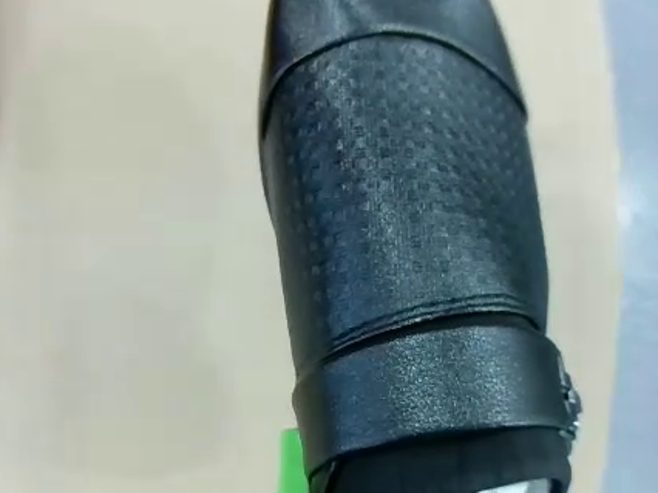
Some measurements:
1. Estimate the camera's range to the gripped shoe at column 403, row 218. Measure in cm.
11.7
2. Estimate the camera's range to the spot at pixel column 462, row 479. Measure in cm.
9.5
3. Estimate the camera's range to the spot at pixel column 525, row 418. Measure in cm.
10.2
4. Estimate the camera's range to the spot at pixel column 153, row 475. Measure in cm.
33.8
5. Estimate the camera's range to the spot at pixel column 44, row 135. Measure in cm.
31.5
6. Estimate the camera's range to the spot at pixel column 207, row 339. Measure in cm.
33.0
